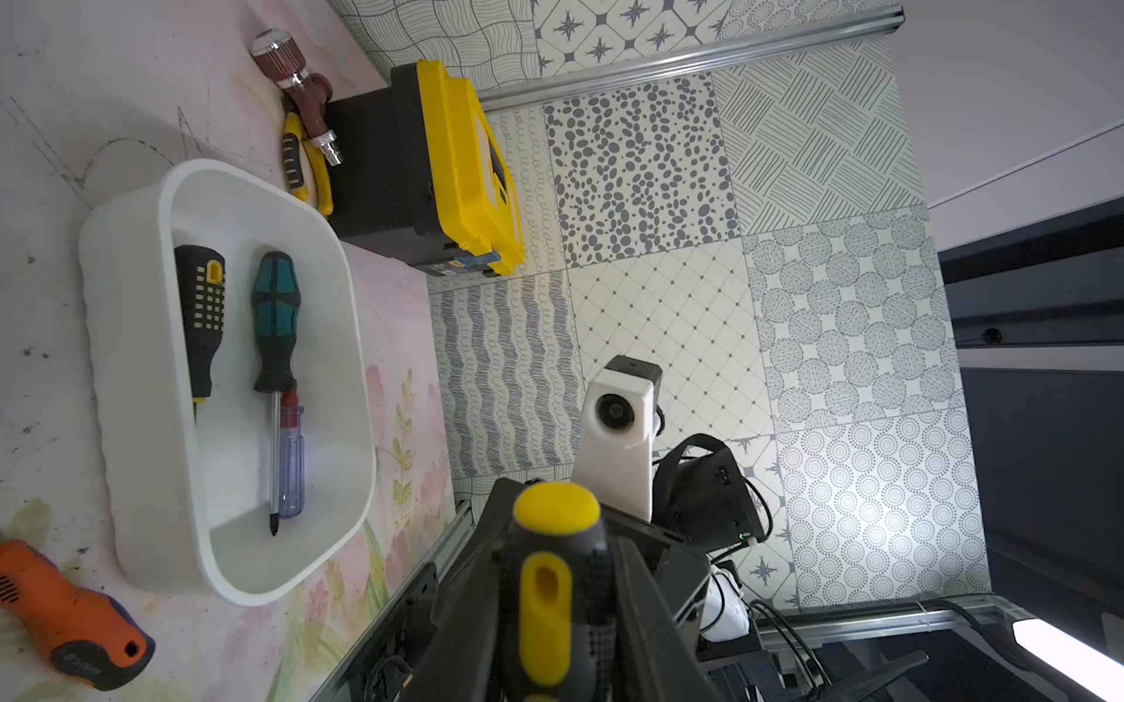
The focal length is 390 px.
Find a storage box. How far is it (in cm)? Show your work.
Location: (139, 376)
Opposite edges: (201, 159), (258, 606)
Size in the image = √((258 − 201)² + (606 − 159)²) = 451 px
Real size ≈ 23.5 cm
Depth = focal length × real size / size in the image = 390 × 23.5 / 451 = 20.3 cm
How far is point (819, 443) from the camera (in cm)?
72.9
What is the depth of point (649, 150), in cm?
78.0
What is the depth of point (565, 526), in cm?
7.6
